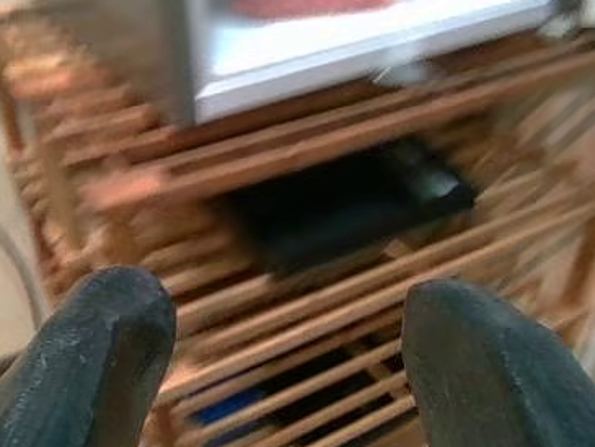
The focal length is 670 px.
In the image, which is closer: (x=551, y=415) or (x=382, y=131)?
(x=551, y=415)

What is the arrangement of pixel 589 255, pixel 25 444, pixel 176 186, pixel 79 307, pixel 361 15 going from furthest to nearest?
pixel 589 255 → pixel 361 15 → pixel 176 186 → pixel 79 307 → pixel 25 444

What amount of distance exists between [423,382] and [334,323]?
0.541 meters

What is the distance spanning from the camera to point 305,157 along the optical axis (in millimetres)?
509

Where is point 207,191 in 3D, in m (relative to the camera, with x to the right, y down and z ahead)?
(-0.064, -0.022, 0.467)

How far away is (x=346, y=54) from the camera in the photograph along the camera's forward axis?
0.551 meters

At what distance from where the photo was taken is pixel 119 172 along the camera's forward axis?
1.530 ft

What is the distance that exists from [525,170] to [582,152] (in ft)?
0.222

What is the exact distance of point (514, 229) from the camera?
2.527 ft

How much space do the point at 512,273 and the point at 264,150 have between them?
1.769 ft

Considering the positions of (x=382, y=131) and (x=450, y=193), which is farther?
(x=450, y=193)

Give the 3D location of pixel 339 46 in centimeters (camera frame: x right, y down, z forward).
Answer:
(3.4, -14.5, 55.4)

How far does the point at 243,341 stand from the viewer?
0.588m

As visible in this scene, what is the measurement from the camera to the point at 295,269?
0.647 meters

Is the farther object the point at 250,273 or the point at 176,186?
the point at 250,273

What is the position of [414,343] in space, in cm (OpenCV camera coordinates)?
(1.8, 1.9, 10.5)

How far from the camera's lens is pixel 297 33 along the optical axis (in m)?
0.562

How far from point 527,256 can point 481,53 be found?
366mm

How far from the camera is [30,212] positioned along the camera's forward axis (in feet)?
2.856

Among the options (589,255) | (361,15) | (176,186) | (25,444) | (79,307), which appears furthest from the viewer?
(589,255)

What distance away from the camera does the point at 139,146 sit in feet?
1.595

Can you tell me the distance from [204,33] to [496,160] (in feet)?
1.713

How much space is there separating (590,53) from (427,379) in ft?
2.126
